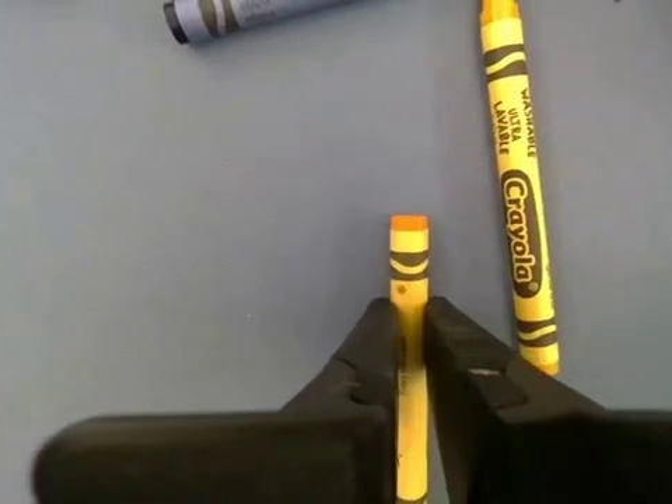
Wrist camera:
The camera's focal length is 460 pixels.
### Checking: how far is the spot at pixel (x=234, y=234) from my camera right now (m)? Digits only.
0.104

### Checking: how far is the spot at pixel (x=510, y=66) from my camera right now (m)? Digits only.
0.091

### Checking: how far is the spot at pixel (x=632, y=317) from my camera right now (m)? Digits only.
0.105

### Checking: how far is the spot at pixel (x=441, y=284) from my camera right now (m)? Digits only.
0.105

